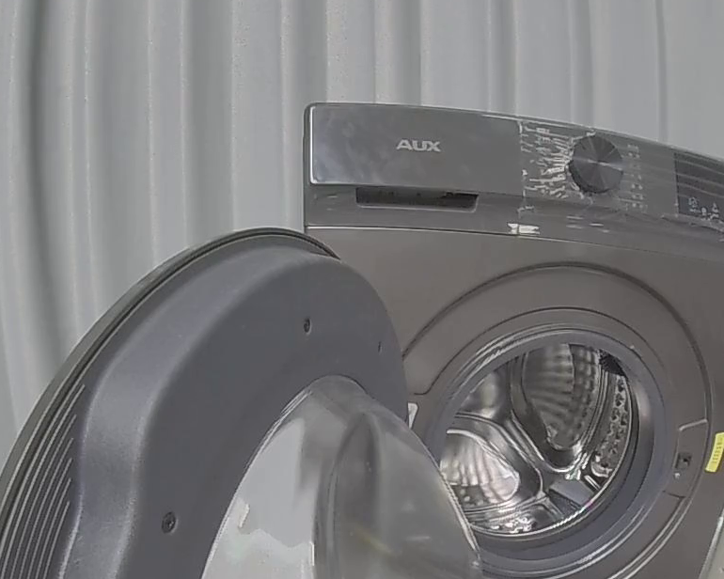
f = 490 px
the point at (152, 46) observed depth (millimeters): 970
the point at (210, 574) depth from viewpoint (millimeters): 175
deeper object, the point at (204, 211) vs the point at (440, 195): point at (204, 211)
the point at (228, 301) observed depth (millimeters): 205
further back: the point at (628, 200) or the point at (295, 333): point at (628, 200)
straight-line distance the point at (628, 200) to the point at (204, 211) (millimeters): 772
